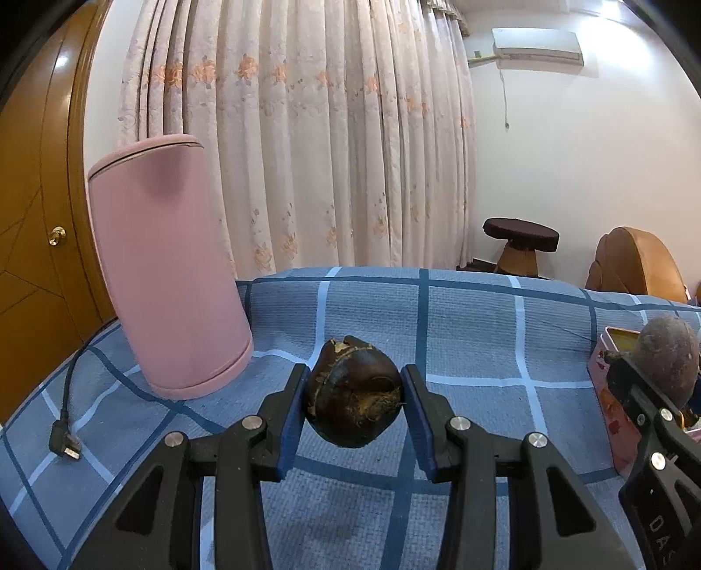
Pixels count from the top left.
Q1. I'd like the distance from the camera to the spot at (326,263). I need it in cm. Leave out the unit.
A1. 118.5

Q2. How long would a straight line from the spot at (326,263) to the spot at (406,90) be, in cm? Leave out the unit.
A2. 114.7

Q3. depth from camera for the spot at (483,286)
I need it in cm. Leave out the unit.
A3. 25.8

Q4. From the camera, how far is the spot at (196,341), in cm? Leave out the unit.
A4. 20.3

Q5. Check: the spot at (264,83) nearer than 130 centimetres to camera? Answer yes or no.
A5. Yes

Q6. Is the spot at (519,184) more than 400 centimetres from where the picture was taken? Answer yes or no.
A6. No

